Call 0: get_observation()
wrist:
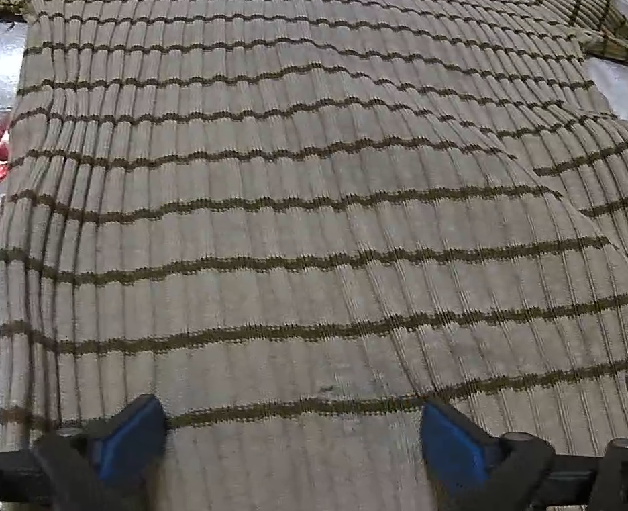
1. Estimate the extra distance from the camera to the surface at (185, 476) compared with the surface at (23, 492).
~5.7 centimeters.
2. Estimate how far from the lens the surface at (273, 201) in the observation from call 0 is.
~19.9 centimeters.
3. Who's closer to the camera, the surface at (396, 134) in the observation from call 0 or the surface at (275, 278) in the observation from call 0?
The surface at (275, 278) in the observation from call 0.
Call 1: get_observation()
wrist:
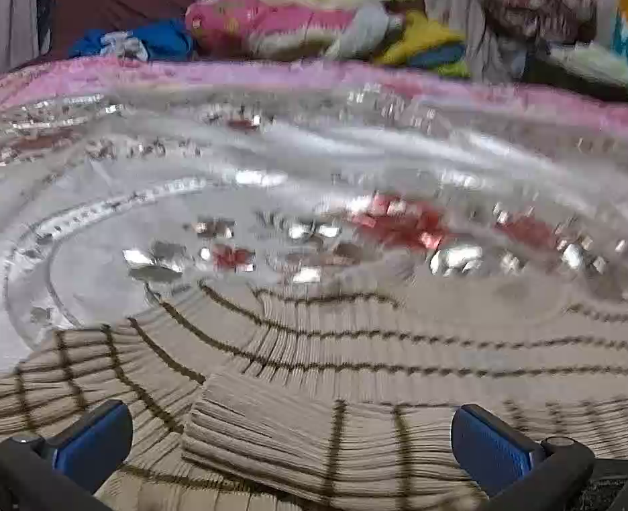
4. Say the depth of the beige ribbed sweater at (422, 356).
~27.3 centimeters.
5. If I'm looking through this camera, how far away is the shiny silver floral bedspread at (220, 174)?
~48.7 centimeters.
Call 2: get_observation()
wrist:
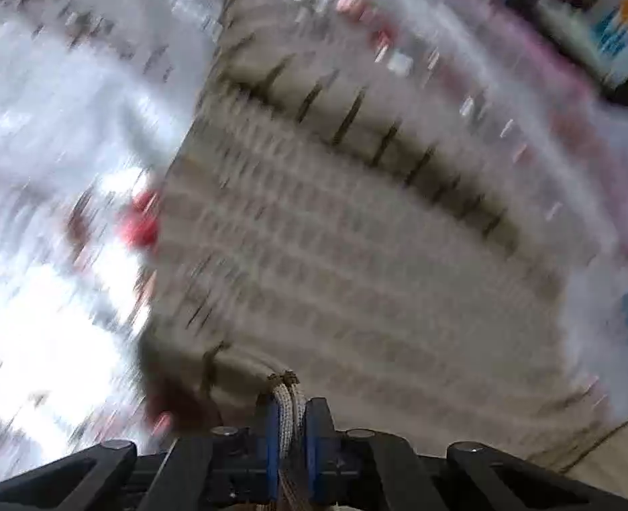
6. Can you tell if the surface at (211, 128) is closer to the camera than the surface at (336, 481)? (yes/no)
No.
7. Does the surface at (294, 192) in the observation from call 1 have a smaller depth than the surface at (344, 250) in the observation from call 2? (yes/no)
No.
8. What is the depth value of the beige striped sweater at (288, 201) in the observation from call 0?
~19.9 centimeters.
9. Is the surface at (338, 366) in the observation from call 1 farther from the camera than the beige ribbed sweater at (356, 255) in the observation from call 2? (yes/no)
No.
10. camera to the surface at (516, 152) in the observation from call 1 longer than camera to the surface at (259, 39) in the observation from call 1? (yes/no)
No.
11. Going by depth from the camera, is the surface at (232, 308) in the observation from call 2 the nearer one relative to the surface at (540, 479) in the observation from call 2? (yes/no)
No.
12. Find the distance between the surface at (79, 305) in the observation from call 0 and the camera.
~16.4 centimeters.
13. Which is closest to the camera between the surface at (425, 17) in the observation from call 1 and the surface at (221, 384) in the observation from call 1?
The surface at (221, 384) in the observation from call 1.
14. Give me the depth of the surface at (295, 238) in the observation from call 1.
~40.1 centimeters.
